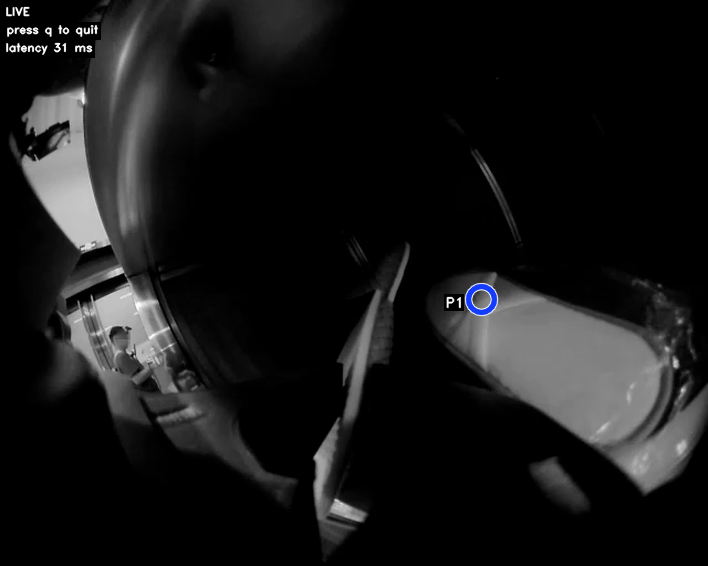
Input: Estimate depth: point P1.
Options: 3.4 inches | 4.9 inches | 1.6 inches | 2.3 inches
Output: 4.9 inches
